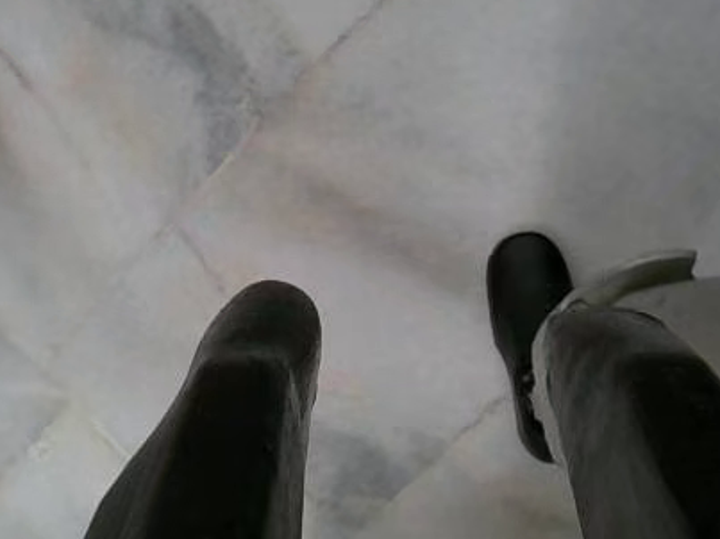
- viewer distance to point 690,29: 568 mm.
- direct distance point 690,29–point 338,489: 487 mm.
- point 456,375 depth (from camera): 619 mm.
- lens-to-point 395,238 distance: 619 mm.
